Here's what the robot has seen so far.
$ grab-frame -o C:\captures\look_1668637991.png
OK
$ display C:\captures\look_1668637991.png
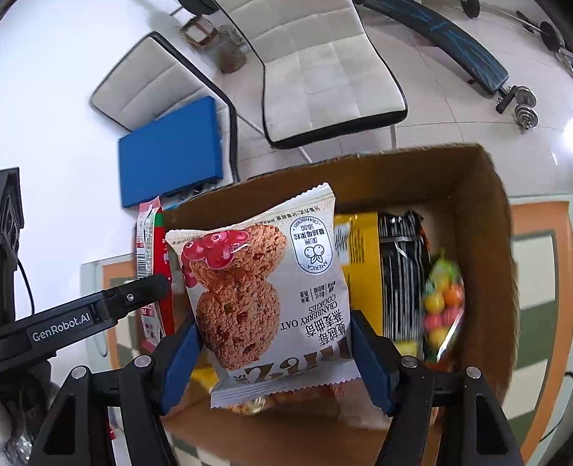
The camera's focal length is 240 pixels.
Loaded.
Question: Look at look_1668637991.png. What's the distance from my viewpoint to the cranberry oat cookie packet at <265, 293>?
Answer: Looks like 9.7 cm.

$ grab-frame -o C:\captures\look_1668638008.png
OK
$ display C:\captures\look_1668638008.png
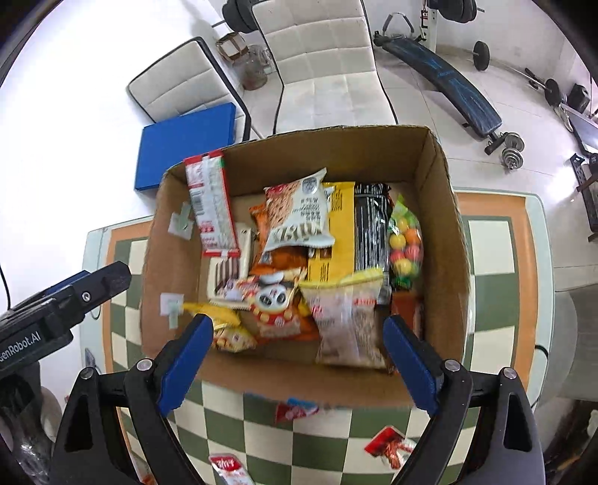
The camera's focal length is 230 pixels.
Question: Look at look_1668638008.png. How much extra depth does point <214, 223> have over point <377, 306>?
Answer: Point <214, 223> sits 4.6 cm further back.

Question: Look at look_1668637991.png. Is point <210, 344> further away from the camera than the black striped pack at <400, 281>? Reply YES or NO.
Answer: NO

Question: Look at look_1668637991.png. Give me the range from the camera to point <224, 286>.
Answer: 9.5 cm from the camera.

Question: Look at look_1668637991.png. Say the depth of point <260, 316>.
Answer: The camera is 9.6 cm from point <260, 316>.

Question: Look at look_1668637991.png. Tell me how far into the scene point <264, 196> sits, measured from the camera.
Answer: The camera is 20.0 cm from point <264, 196>.

